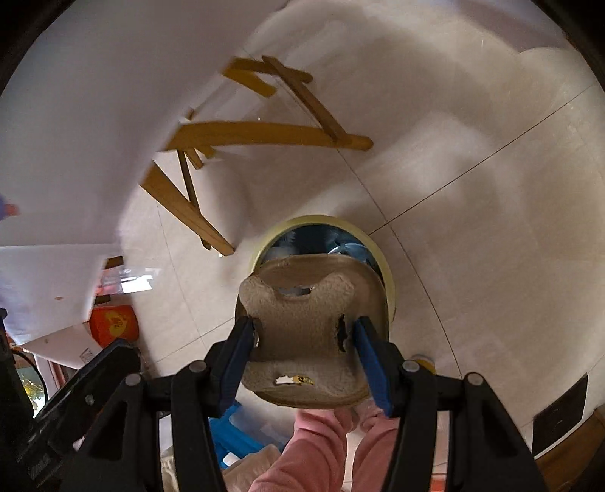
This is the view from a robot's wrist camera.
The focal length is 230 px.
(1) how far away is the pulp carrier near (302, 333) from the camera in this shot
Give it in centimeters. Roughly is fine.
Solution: 11 cm
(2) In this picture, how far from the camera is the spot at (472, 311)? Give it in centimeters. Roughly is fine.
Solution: 43 cm
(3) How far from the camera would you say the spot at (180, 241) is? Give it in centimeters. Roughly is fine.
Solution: 84 cm
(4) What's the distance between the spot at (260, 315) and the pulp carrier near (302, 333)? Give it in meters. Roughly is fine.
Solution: 0.02 m
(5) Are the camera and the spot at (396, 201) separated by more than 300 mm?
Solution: Yes
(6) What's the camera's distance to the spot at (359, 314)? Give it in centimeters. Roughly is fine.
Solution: 12 cm
